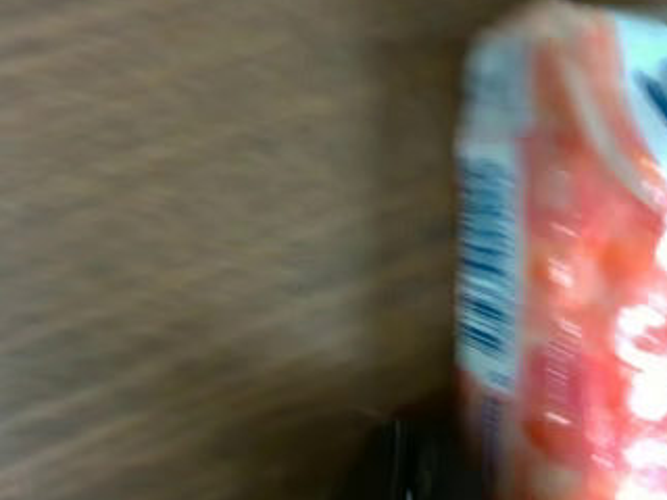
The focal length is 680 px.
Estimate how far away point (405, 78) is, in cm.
9.8
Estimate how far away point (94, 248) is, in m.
0.09
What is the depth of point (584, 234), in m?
0.08
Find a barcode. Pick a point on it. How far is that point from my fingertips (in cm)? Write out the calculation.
Where the fingertips would meet: at (406, 459), depth ≈ 9.5 cm
Barcode: at (486, 173), depth ≈ 9.0 cm
Ahead = object depth − fingertip depth = 9.0 − 9.5 = -0.5 cm
Right of the fingertips ≈ 1.1 cm
Down from the fingertips ≈ -4.0 cm
Straight-line distance = √(ahead² + right² + down²) = √((-0.5)² + 1.1² + (-4.0)²) = 4.2 cm
